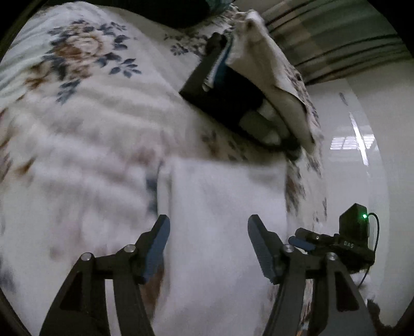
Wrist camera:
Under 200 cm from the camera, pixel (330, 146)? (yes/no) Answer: yes
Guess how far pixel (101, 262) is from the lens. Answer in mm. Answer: Roughly 60 mm.
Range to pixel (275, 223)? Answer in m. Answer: Approximately 0.241 m.
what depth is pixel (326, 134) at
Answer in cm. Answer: About 83.3 cm from the camera.
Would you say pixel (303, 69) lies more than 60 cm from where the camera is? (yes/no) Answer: yes
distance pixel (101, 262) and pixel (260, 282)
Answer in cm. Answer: The distance is about 23.4 cm.
